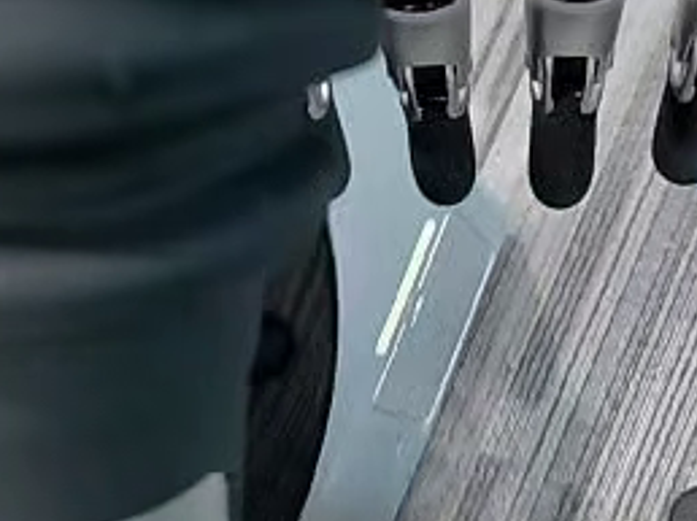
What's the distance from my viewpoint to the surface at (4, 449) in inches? 2.7 in
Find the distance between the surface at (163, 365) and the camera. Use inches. 2.7 in
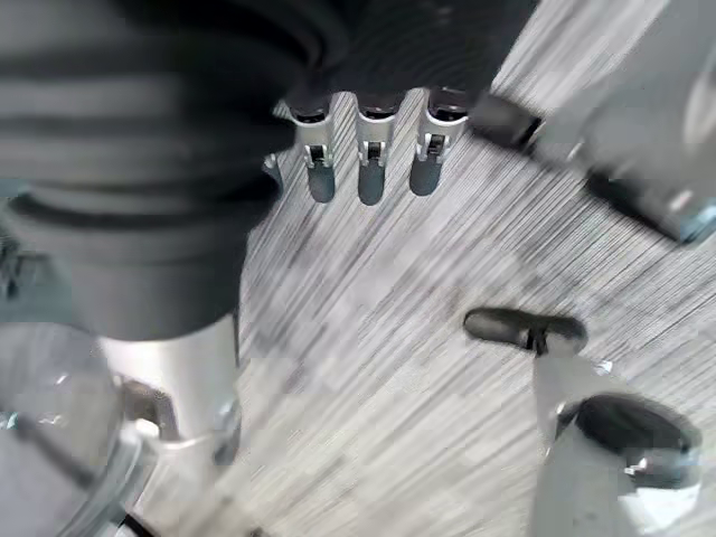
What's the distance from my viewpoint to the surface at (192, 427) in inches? 5.1 in
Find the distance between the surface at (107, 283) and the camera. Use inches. 2.7 in
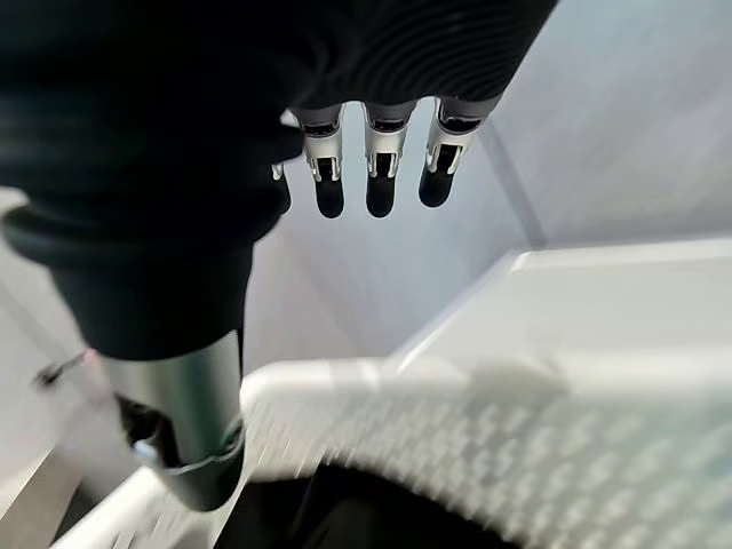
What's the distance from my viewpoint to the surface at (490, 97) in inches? 3.9 in
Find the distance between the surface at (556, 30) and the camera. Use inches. 16.6 in
